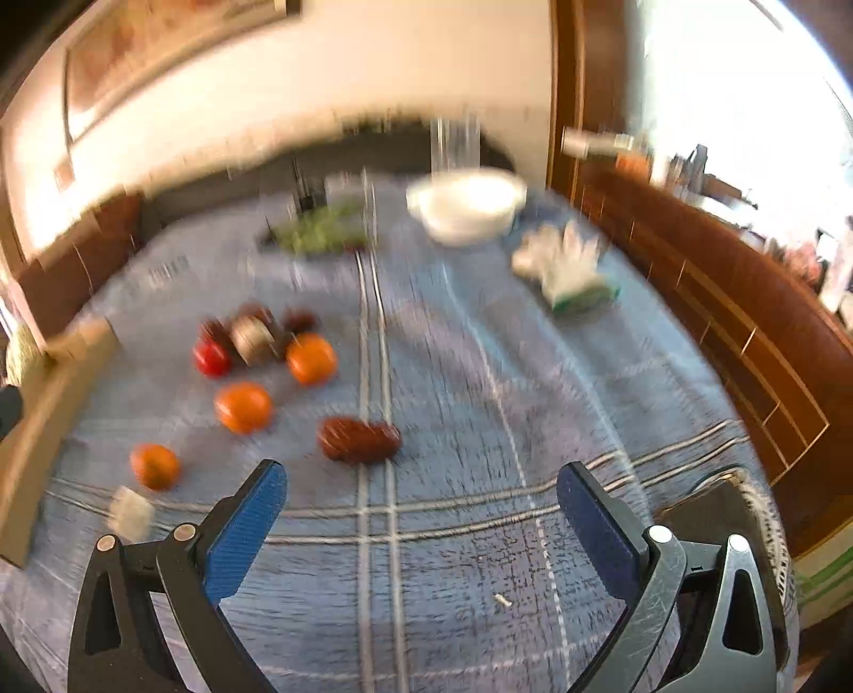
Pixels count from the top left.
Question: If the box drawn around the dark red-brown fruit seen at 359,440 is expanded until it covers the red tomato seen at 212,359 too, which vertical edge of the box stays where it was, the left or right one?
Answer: right

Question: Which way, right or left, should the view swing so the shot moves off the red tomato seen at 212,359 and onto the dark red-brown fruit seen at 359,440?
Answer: right

